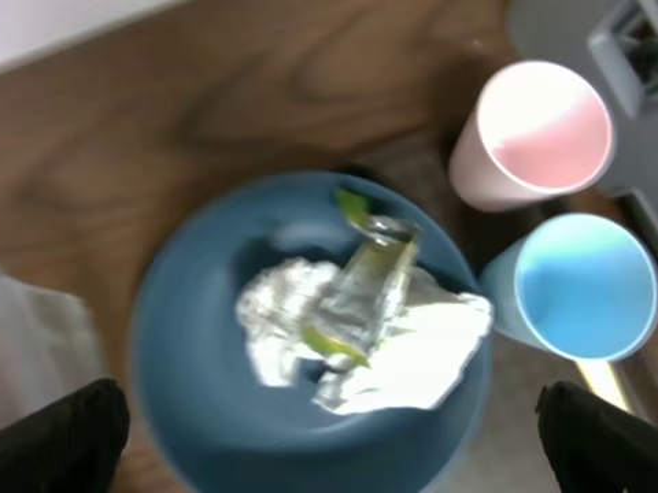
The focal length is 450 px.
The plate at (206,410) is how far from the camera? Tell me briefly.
Relative to the camera, the plate at (206,410) sits at a depth of 27.4 cm.

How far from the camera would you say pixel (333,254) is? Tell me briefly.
Pixel (333,254) is at a depth of 30.4 cm.

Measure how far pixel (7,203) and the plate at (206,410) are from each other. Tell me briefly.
Straight-line distance, pixel (7,203) to the plate at (206,410): 20.1 cm.

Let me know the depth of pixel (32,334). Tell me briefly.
In camera coordinates, pixel (32,334) has a depth of 22.1 cm.

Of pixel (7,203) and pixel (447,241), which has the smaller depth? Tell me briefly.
In the comparison between pixel (7,203) and pixel (447,241), the closer to the camera is pixel (447,241).

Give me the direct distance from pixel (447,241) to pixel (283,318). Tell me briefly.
Taking depth into account, pixel (447,241) and pixel (283,318) are 10.6 cm apart.

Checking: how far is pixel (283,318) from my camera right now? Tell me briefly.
Pixel (283,318) has a depth from the camera of 25.4 cm.

